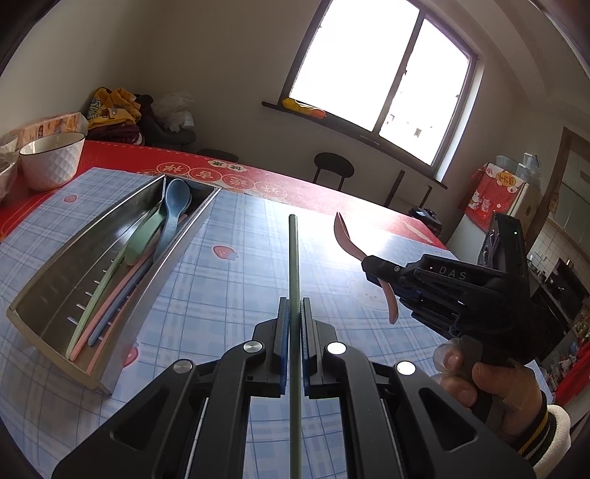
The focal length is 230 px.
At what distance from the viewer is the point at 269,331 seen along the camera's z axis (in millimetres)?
92

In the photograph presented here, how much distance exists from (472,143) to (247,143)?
181.5cm

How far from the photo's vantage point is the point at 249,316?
0.190m

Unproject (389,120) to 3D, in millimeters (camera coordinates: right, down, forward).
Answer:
(685, -890, 1344)

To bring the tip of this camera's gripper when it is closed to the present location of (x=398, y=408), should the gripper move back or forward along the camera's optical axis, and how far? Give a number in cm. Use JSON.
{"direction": "back", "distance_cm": 7.8}

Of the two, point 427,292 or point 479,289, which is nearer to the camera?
point 479,289

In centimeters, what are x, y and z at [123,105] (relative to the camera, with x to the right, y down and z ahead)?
(-69.0, -56.6, 59.3)

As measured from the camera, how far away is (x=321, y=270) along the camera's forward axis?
288mm

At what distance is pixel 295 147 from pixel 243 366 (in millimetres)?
1309

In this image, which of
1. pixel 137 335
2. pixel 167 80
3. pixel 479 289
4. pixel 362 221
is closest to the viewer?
pixel 479 289

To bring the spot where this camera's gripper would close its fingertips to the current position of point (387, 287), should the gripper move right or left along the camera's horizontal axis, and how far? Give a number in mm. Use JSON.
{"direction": "right", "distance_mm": 82}

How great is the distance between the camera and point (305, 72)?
3.574 ft

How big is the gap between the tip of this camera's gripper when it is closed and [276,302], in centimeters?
9.0

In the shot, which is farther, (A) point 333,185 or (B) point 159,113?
(A) point 333,185

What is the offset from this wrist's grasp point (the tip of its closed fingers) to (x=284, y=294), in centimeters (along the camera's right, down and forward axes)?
(-0.9, 1.6, 9.9)

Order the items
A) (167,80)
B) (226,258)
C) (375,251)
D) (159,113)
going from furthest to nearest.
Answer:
(167,80), (159,113), (375,251), (226,258)

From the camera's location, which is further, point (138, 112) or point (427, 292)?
point (138, 112)

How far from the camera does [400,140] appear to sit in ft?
4.747

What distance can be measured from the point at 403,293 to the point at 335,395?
15.4 centimetres

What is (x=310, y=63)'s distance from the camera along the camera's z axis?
3.472 ft

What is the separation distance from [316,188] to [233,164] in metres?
0.232

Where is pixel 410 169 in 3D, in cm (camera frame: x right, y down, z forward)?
(85.0, -55.0, 143.3)

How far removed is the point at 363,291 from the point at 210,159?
0.476 m

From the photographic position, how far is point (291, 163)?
1275 mm

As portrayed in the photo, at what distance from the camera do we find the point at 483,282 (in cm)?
10.6

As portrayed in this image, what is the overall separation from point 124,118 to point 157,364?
0.836 metres

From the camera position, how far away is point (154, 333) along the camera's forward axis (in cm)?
14.0
